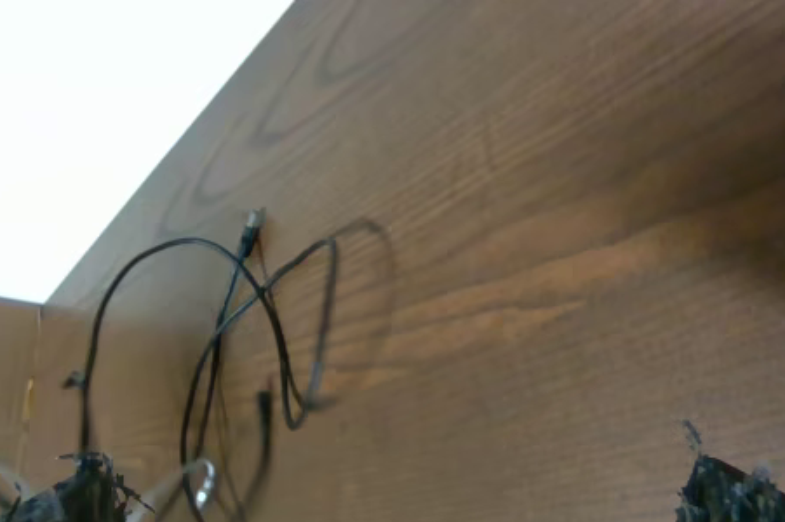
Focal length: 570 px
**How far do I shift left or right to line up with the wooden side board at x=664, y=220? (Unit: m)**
0.106 right

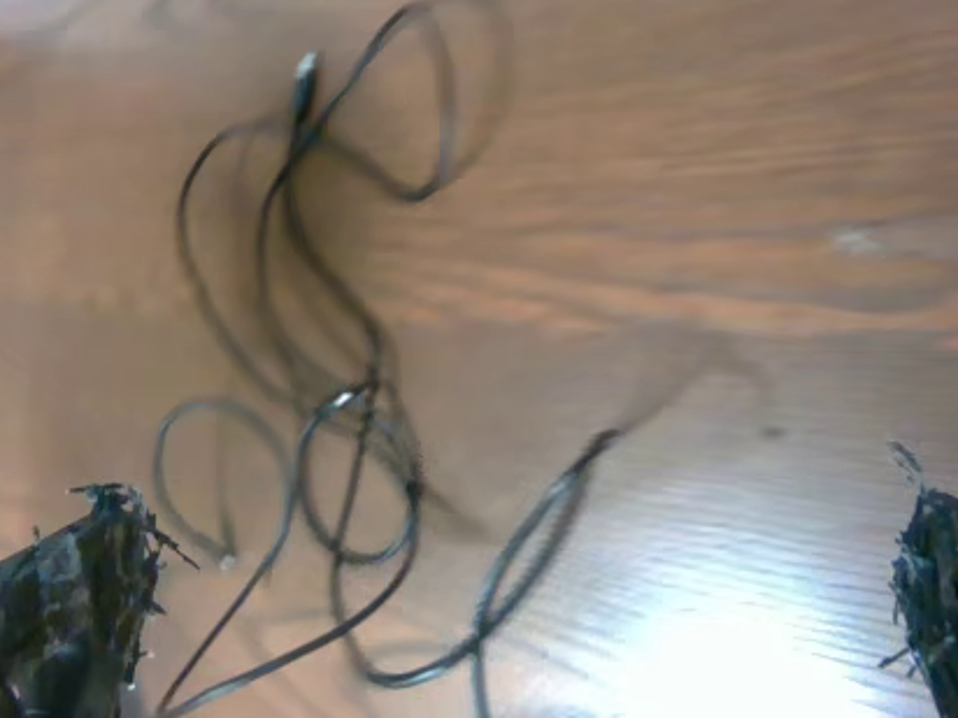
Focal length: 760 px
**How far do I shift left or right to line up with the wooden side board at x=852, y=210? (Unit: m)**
0.149 right

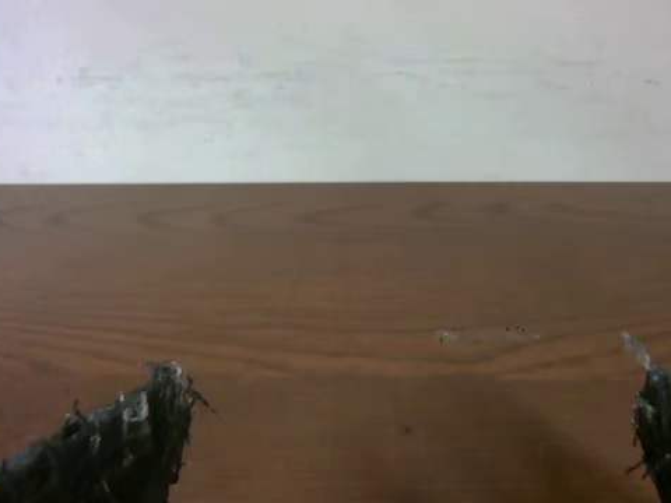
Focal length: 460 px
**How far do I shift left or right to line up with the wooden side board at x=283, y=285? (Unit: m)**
0.111 left

